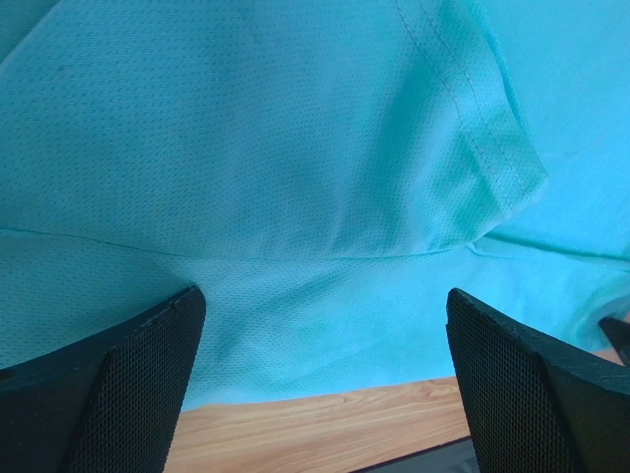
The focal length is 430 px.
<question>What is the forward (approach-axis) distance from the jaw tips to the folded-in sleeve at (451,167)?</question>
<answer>Still 5.4 centimeters.</answer>
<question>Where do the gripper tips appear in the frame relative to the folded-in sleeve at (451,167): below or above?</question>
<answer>In the frame, the gripper tips are below the folded-in sleeve at (451,167).</answer>
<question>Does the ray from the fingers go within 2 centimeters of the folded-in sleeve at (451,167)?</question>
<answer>no</answer>
